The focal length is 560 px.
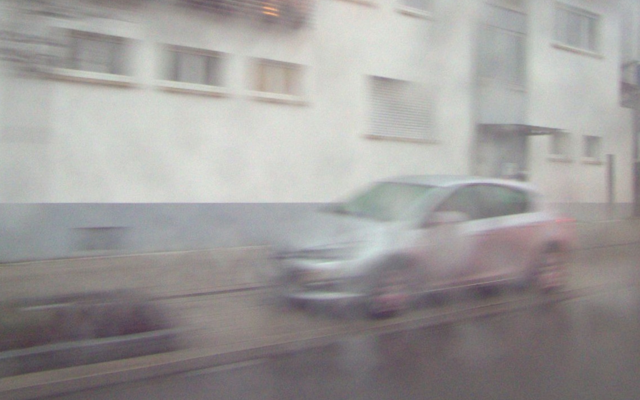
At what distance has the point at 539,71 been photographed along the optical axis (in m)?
15.9

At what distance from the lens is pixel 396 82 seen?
503 inches

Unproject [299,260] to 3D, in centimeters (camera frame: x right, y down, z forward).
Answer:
(-24, 62, 607)

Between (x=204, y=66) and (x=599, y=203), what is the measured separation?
13.1m

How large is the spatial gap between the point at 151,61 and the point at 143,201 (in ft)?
7.59

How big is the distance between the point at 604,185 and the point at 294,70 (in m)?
11.5

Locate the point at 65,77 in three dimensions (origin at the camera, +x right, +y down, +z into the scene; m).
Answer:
(-4.01, -1.85, 8.31)

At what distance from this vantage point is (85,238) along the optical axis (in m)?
8.72

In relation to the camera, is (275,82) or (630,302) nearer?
(275,82)

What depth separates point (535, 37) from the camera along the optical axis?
15.7 m

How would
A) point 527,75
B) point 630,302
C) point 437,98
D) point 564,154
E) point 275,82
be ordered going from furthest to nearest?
1. point 630,302
2. point 564,154
3. point 527,75
4. point 437,98
5. point 275,82

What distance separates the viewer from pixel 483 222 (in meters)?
6.96

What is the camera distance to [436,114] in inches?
526

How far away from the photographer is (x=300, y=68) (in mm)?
11077

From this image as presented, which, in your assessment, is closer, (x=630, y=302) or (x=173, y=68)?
(x=173, y=68)

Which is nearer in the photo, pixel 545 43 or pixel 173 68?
pixel 173 68

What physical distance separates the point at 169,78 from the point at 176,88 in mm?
2364

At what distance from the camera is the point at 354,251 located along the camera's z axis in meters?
5.95

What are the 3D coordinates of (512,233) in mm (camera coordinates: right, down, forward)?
(2345, 386, 7171)

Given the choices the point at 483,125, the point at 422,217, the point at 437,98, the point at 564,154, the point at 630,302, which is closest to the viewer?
the point at 422,217

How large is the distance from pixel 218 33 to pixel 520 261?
6.23 meters

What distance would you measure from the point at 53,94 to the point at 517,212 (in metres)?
6.93

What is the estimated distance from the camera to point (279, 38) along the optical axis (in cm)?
1069
